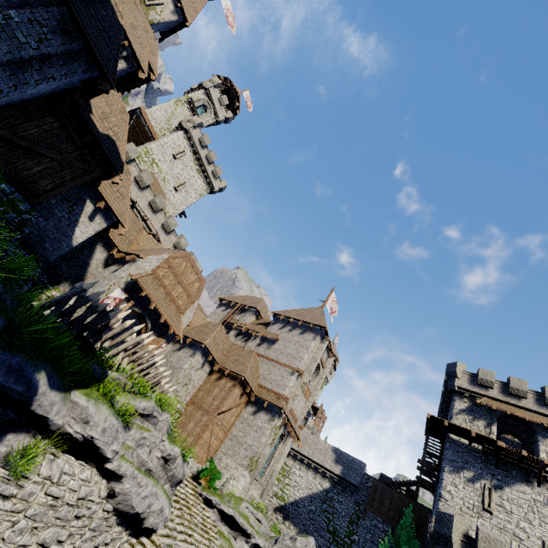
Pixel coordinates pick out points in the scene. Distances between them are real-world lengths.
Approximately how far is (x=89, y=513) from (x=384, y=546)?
25960mm

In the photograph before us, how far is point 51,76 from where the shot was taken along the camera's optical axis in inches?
326

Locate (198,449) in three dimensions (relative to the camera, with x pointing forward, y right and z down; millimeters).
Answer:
(20188, -5583, 12901)

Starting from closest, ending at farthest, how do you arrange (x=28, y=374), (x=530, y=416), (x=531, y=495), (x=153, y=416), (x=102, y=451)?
(x=28, y=374) → (x=102, y=451) → (x=153, y=416) → (x=531, y=495) → (x=530, y=416)

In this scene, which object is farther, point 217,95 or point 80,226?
point 217,95

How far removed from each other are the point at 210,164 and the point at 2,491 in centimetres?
4514

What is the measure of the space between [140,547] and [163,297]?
12578mm

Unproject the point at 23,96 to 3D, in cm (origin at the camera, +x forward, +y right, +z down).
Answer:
(901, -823, -584)

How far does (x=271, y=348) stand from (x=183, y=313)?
439 inches

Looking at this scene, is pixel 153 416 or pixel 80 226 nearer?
pixel 153 416

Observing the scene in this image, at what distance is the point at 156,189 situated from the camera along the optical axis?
3769 cm

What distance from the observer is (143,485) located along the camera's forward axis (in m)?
9.93

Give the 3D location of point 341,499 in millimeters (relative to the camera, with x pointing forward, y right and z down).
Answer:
(30547, 7494, 25153)

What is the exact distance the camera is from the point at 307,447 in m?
35.0

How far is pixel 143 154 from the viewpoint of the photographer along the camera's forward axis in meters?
36.5

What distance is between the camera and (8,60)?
7.37 meters

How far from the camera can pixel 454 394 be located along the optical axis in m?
28.6

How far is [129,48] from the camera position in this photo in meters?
15.1

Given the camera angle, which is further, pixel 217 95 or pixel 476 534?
pixel 217 95

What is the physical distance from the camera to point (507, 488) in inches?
874

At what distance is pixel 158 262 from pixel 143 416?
10.6 meters

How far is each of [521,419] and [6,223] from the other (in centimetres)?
3936

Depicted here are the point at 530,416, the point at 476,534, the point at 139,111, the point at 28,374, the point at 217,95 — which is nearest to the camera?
the point at 28,374
